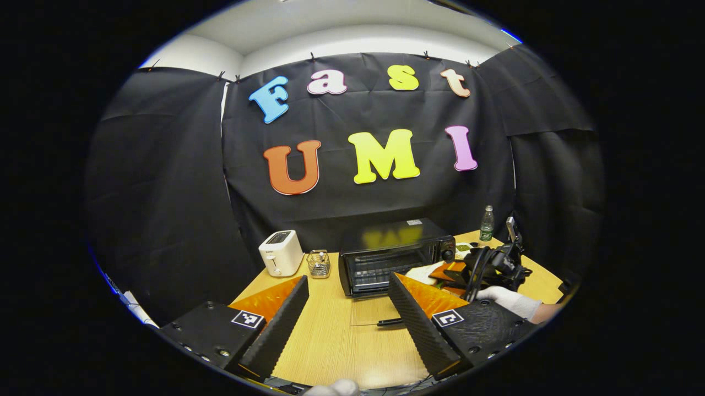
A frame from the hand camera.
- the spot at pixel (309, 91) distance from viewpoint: 79.6 cm
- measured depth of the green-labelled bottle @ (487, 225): 53.2 cm
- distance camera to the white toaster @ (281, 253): 58.3 cm
